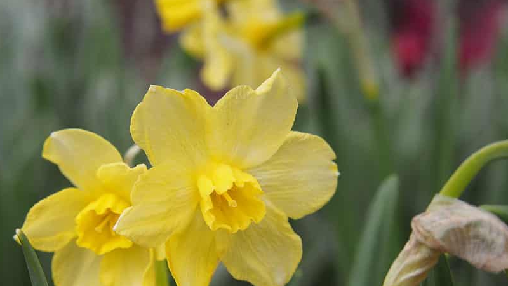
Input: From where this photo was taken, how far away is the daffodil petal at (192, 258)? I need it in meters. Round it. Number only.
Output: 0.23
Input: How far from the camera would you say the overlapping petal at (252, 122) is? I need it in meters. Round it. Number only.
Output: 0.23
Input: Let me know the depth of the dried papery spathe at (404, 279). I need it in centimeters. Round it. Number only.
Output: 23
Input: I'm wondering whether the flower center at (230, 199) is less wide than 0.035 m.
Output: yes
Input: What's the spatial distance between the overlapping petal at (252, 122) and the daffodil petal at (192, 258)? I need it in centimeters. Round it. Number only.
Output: 3
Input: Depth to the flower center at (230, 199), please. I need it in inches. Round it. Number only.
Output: 9
